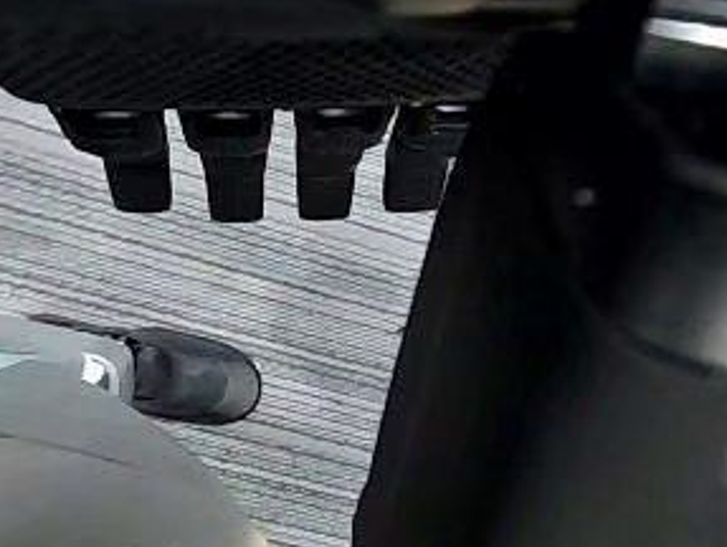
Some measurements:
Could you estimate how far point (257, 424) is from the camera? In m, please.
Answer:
Around 0.593 meters
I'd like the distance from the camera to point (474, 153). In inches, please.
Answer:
Around 2.4 inches
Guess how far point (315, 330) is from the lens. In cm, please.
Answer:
Around 61.0 centimeters
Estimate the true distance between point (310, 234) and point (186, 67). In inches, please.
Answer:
Around 21.1 inches
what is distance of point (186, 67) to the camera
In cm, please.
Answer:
Around 7.8 centimeters
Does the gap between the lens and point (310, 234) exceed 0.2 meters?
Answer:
Yes
